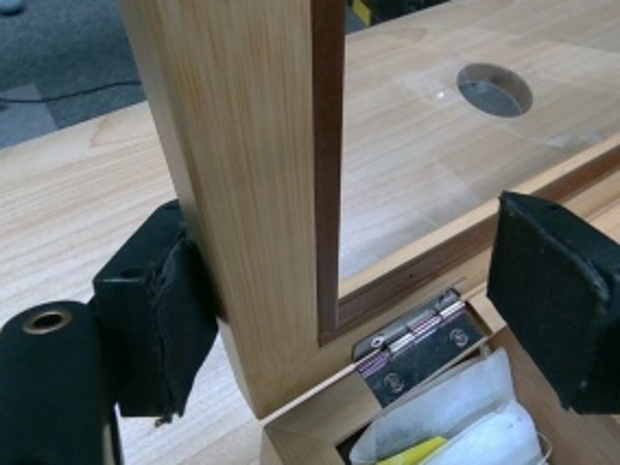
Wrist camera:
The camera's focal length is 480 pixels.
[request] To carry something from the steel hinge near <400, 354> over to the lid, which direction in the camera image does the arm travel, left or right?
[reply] right
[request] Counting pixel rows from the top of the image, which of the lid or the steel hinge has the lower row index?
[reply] the lid
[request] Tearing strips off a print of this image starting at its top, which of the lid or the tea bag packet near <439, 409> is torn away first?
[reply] the lid
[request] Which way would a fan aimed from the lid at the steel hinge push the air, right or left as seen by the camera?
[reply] left
